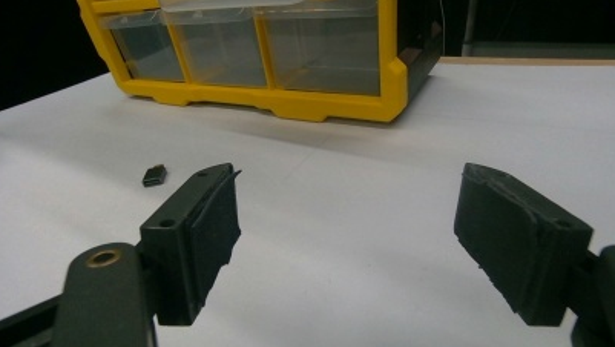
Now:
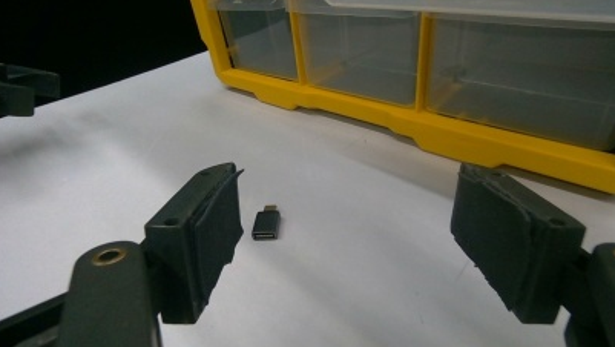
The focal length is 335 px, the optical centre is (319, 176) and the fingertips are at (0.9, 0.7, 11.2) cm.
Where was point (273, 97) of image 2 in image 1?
[168, 97]
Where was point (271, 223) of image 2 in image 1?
[158, 175]
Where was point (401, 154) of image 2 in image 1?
[262, 121]
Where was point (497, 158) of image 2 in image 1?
[324, 113]
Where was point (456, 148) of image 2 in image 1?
[299, 111]
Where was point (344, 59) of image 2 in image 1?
[226, 63]
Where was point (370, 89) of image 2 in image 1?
[237, 79]
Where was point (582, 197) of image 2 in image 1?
[376, 129]
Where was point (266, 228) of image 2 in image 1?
[153, 177]
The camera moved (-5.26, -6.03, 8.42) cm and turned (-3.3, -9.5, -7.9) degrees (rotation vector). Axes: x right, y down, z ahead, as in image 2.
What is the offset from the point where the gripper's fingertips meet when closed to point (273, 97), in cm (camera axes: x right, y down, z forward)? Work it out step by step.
Match in image 1: (168, 97)
Lens distortion: small
Without the rotation = (168, 97) rotated by (3.3, 9.5, 7.9) degrees = (241, 66)
Shift in x = 241 − 273 = -32 px
Pixels from centre = 241 − 319 = -78 px
Depth = (focal length × move right − pixels from centre × move ahead) ÷ shift = (335 × (-5.26) − (-78) × 8.42) ÷ (-32) = (-1762.1 − (-656.76)) ÷ (-32) = -1105.34 ÷ (-32) = 34.5 cm
Right of the camera = (x − centre x) × depth ÷ focal length = (273 − 319) × 34.5 ÷ 335 = -4.7 cm
Down from the camera = (y − centre y) × depth ÷ focal length = (97 − 176) × 34.5 ÷ 335 = -8.1 cm
From the fingertips = (right, down, depth) − fingertips = (-4.7, -8.1, 34.5) − (0.9, 0.7, 11.2) = (-5.6, -8.8, 23.3) cm
Between the fingers? no
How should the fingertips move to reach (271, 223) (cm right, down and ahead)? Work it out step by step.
Match in image 1: (158, 175)
Lens distortion: small
Without the rotation = (158, 175) rotated by (3.3, 9.5, 7.9) degrees = (224, 139)
Shift in y = 139 − 223 = -84 px
Pixels from centre = 139 − 176 = -37 px
Depth = (focal length × move down − pixels from centre × move ahead) ÷ shift = (335 × (-6.03) − (-37) × 8.42) ÷ (-84) = (-2020.05 − (-311.54)) ÷ (-84) = -1708.51 ÷ (-84) = 20.3 cm
Right of the camera = (x − centre x) × depth ÷ focal length = (271 − 319) × 20.3 ÷ 335 = -2.9 cm
Down from the camera = (y − centre y) × depth ÷ focal length = (223 − 176) × 20.3 ÷ 335 = 2.8 cm
From the fingertips = (right, down, depth) − fingertips = (-2.9, 2.8, 20.3) − (0.9, 0.7, 11.2) = (-3.8, 2.1, 9.1) cm
Between the fingers? no
